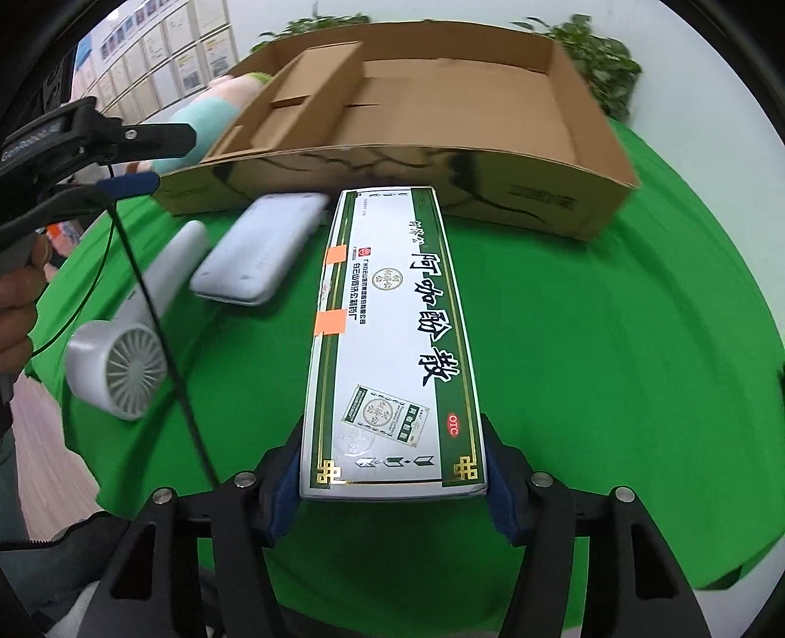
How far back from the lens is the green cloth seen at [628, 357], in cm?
15.4
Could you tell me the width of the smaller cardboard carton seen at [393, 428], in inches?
2.4
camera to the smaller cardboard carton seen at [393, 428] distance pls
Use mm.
97
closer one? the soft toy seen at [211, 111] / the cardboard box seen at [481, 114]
soft toy
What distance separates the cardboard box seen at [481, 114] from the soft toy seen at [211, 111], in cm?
27.7
